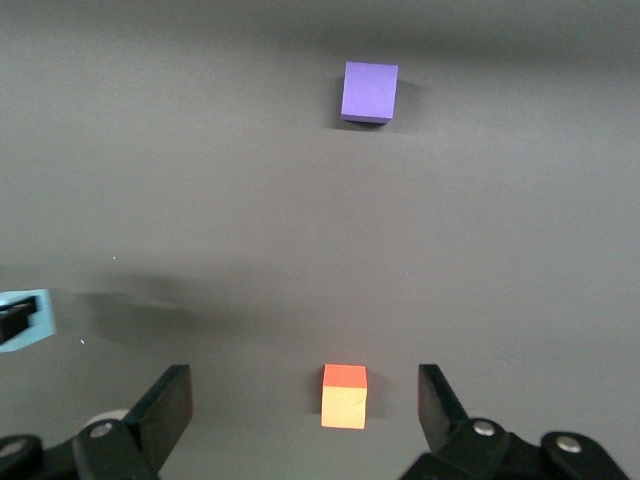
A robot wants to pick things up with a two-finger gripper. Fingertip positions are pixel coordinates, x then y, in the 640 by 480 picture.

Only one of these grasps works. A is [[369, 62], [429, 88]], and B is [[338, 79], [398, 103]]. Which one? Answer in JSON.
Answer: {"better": "B", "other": "slips"}

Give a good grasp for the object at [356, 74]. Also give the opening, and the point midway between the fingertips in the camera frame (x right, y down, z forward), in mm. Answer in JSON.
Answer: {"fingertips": [[335, 92], [400, 98]], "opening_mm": 83, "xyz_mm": [58, -185, 489]}

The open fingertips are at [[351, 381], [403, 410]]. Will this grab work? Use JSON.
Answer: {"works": false, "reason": "finger_hits_object"}

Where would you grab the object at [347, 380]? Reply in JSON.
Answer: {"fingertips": [[316, 393], [371, 395]]}

